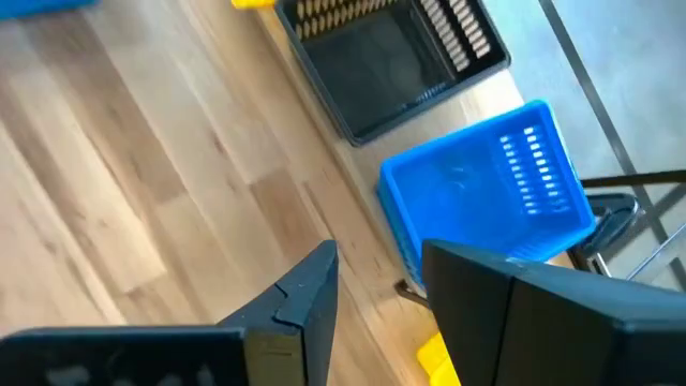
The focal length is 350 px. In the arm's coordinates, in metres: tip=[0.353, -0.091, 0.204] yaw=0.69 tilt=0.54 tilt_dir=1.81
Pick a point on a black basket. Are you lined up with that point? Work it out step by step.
Black basket: at (391, 54)
Going straight down, the gripper lands at: (302, 242)
Offset right in the picture ≈ 0.079 m
Offset up in the picture ≈ 0.181 m
Picture right, in the arm's axes = (cos(yaw), sin(yaw)) = (cos(0.69), sin(0.69)) = (0.771, 0.637)
Picture up, in the arm's axes = (-sin(yaw), cos(yaw)) = (-0.637, 0.771)
Move = offset right · picture right + offset up · picture up = 0.079 · (0.771, 0.637) + 0.181 · (-0.637, 0.771) = (-0.054, 0.190) m
Target = tip + move = (0.353, -0.091) + (-0.054, 0.190) = (0.299, 0.099) m
Distance to move = √((-0.054)² + 0.190²) = 0.198 m
Lined up (within 0.02 m)? 0.198 ≥ 0.02, so no
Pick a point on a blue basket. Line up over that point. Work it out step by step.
Blue basket: at (479, 189)
Going straight down, the gripper lands at: (302, 242)
Offset right in the picture ≈ 0.166 m
Offset up in the picture ≈ 0.051 m
Picture right, in the arm's axes = (cos(yaw), sin(yaw)) = (cos(0.69), sin(0.69)) = (0.771, 0.637)
Picture up, in the arm's axes = (-sin(yaw), cos(yaw)) = (-0.637, 0.771)
Move = offset right · picture right + offset up · picture up = 0.166 · (0.771, 0.637) + 0.051 · (-0.637, 0.771) = (0.095, 0.145) m
Target = tip + move = (0.353, -0.091) + (0.095, 0.145) = (0.448, 0.054) m
Distance to move = √(0.095² + 0.145²) = 0.173 m
Lined up before moving (within 0.02 m)? 0.173 ≥ 0.02, so no
